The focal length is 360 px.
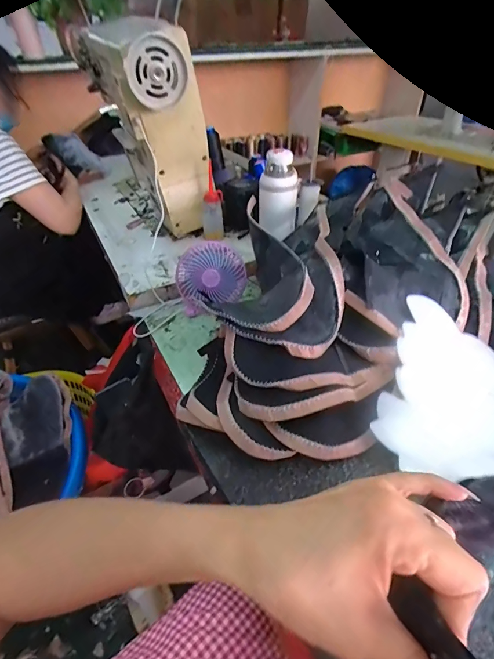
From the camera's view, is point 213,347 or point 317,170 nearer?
point 213,347

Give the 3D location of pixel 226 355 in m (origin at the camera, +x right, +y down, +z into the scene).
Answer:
(-0.029, 0.037, 0.504)

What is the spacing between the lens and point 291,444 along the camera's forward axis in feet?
1.38

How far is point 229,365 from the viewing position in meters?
0.50

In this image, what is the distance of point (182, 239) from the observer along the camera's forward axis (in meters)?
0.93

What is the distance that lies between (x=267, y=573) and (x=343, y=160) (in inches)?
97.78

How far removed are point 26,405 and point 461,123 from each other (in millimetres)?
2050

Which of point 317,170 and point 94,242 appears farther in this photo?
point 317,170

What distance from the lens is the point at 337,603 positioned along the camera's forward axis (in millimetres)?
156

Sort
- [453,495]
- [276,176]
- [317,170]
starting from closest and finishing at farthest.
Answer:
[453,495] → [276,176] → [317,170]

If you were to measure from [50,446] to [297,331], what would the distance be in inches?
19.71

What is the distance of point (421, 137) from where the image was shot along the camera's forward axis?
181.7 centimetres

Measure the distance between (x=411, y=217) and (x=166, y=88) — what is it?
0.52m

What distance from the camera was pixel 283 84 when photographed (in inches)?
78.52

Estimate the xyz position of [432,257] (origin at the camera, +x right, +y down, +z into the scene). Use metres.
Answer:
(0.306, -0.118, 0.598)

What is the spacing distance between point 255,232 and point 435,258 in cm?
32.6

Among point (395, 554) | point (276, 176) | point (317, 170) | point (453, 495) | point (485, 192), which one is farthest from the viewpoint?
point (317, 170)

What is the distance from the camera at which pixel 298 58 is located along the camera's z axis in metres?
1.91

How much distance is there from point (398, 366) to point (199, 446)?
28.1 centimetres

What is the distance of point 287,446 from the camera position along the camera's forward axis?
1.375 ft

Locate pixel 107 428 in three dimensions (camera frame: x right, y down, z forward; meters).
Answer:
(-0.249, 0.177, 0.647)

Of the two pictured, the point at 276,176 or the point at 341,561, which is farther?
the point at 276,176

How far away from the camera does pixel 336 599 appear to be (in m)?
0.16
